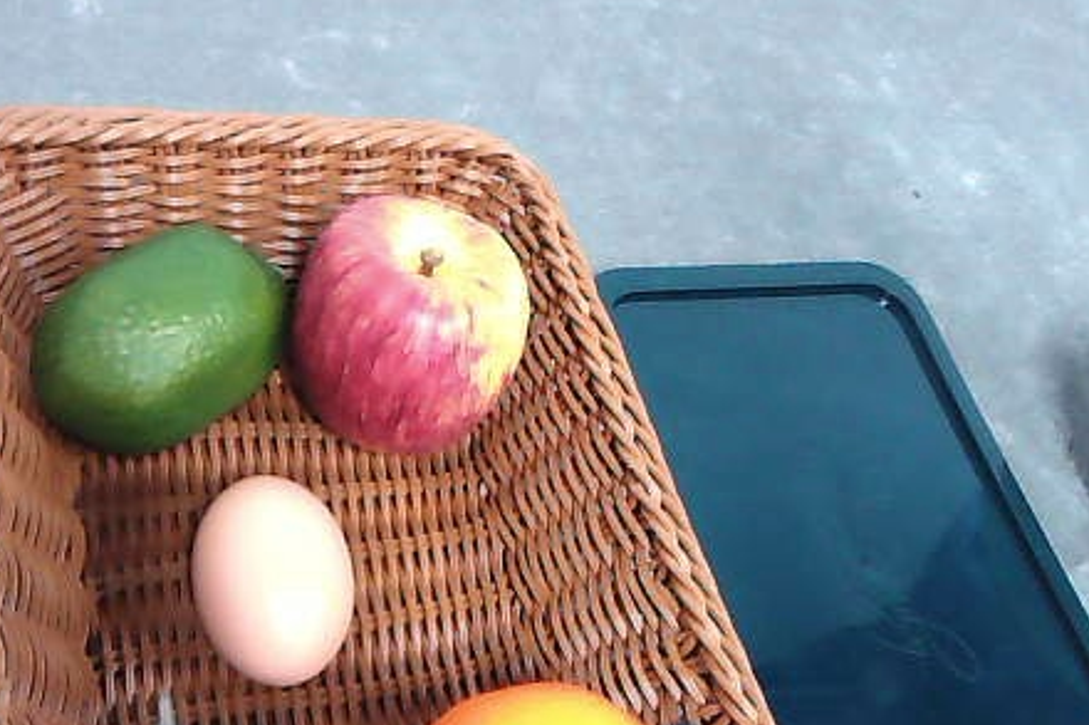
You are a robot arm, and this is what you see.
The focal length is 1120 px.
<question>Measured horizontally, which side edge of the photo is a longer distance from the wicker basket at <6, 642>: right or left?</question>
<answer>right</answer>
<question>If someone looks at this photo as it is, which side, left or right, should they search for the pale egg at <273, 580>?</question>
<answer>left</answer>
